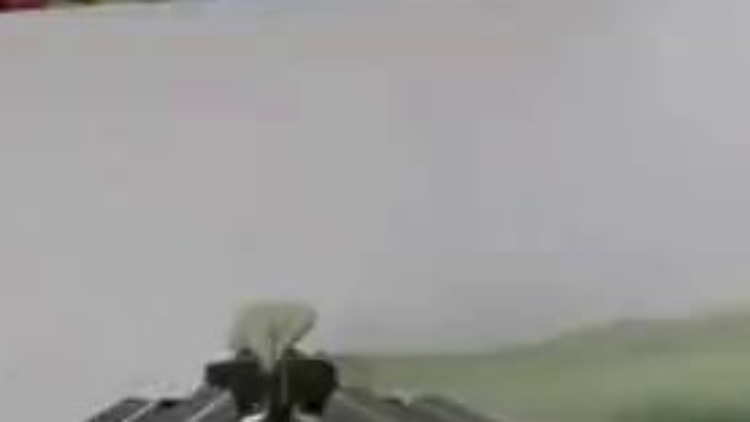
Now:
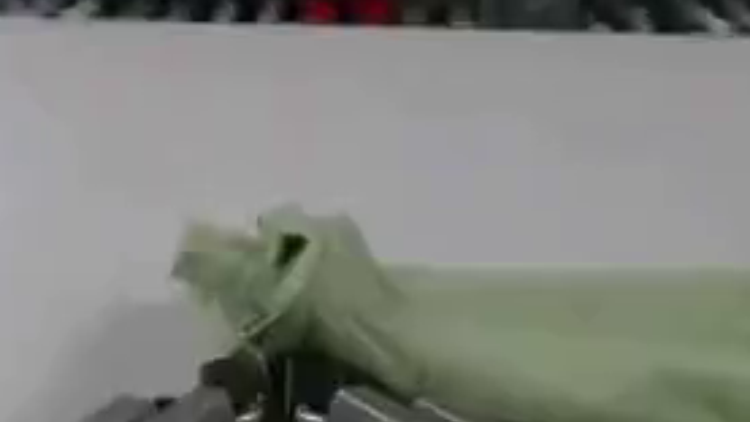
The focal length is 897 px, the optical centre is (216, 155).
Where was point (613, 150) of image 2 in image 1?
[269, 165]
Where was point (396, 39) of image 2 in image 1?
[34, 29]
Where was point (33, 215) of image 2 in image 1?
out of view
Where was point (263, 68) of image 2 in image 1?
out of view
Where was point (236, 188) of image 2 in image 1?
out of view
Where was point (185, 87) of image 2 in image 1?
out of view
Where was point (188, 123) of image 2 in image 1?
out of view
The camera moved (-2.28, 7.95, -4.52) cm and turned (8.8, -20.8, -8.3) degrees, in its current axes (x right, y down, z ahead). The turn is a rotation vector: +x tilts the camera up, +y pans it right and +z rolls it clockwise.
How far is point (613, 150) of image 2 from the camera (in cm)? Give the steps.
Match in image 1: (269, 165)
Lens distortion: small
Corrected for the turn = (269, 165) rotated by (-8.8, 20.8, 8.3) degrees = (609, 347)
Disparity in y = 347 - 150 = 197 px
Pixels from centre = 347 - 155 = 192 px
Depth = (focal length × move down - pixels from centre × move ahead) / disparity = (897 × 7.95 - 192 × (-4.52)) / 197 = (7131.15 - (-867.84)) / 197 = 7998.99 / 197 = 40.6 cm
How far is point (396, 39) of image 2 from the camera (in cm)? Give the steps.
Match in image 1: (34, 29)
Lens distortion: small
Corrected for the turn = (34, 29) rotated by (-8.8, 20.8, 8.3) degrees = (373, 168)
Disparity in y = 168 - 39 = 129 px
Pixels from centre = 168 - 155 = 13 px
Depth = (focal length × move down - pixels from centre × move ahead) / disparity = (897 × 7.95 - 13 × (-4.52)) / 129 = (7131.15 - (-58.76)) / 129 = 7189.91 / 129 = 55.7 cm
